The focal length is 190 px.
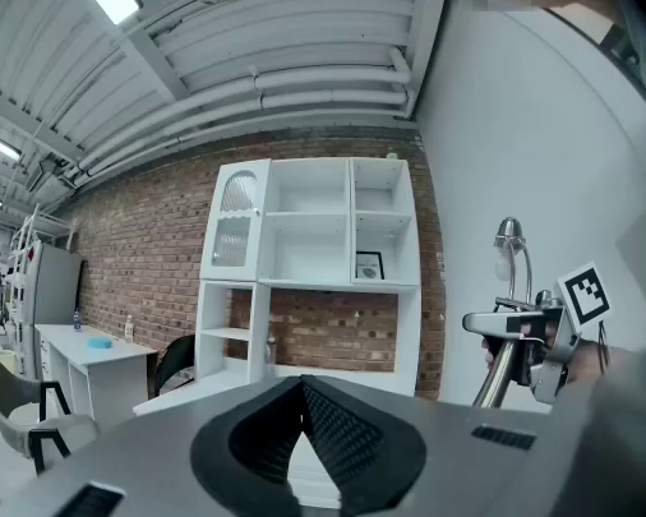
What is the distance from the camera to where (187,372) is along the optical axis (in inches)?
37.31

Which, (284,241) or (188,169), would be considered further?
(188,169)

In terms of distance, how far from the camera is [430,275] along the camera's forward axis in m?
1.09

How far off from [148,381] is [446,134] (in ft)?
8.63

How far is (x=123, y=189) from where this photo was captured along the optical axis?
1392 mm

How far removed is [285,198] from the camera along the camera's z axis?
45.24 inches

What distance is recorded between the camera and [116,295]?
1.10m

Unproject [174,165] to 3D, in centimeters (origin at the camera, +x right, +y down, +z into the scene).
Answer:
(-133.8, -90.8, 139.6)

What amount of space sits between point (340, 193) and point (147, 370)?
1.87 meters

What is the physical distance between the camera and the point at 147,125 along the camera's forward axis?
1.04 m

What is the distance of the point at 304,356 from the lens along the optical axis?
98.6cm

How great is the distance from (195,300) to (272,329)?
565 mm

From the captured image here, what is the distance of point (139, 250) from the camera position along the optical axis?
1187 millimetres

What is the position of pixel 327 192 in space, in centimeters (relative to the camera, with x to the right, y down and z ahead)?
(3.2, -40.1, 114.9)

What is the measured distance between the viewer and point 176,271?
1130mm

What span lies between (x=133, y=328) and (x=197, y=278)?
76.9 cm

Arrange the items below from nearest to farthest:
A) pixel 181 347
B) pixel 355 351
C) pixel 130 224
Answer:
pixel 181 347 < pixel 355 351 < pixel 130 224

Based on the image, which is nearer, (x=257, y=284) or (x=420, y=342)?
(x=257, y=284)

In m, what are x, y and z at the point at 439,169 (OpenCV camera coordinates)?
(0.762, -0.581, 1.136)

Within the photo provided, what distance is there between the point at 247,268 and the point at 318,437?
789mm

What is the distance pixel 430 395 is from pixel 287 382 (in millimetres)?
1285

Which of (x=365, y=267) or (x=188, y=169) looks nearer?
(x=365, y=267)

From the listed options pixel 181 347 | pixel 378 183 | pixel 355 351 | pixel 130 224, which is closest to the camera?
pixel 181 347
